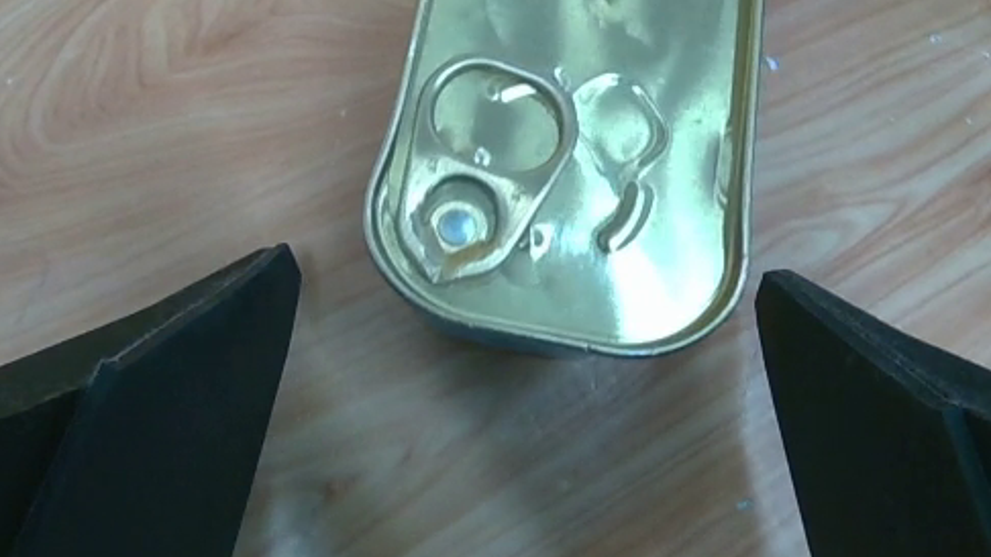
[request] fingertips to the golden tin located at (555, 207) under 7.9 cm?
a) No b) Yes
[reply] b
